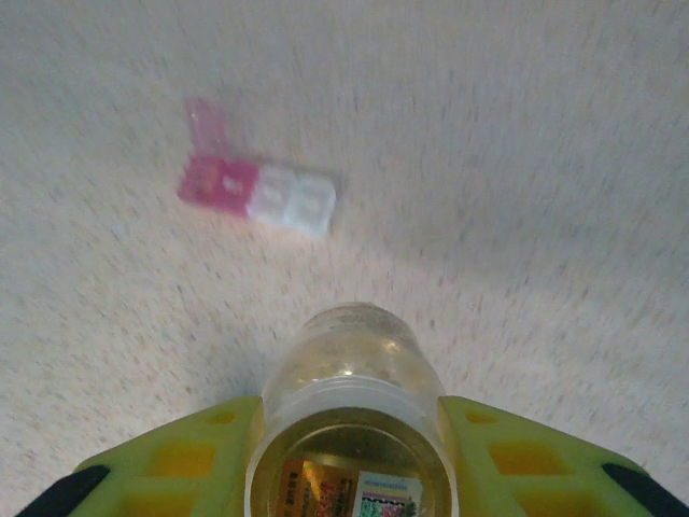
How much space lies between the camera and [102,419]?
0.303 metres

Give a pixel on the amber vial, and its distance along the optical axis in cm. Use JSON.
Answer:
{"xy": [350, 377], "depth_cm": 9.1}

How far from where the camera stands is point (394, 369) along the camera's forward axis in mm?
96

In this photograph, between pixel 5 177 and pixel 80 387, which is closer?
pixel 80 387

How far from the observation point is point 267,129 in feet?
1.117

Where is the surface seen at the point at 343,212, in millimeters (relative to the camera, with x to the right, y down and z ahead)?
(-2, -38, 322)

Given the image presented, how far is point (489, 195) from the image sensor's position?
31.7 centimetres

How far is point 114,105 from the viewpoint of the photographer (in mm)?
355

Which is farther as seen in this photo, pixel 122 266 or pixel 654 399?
pixel 122 266

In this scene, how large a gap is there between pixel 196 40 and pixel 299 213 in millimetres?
195

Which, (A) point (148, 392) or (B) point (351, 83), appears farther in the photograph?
(B) point (351, 83)

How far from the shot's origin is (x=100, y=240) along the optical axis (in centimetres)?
33.1

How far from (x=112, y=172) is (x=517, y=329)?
33.7cm

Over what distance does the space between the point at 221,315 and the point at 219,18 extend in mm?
258

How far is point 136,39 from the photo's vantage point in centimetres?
36.7

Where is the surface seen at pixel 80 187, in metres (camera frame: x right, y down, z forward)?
(-0.218, -0.061, 0.342)

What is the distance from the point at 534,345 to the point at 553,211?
10.0 centimetres

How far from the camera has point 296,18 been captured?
0.359 m
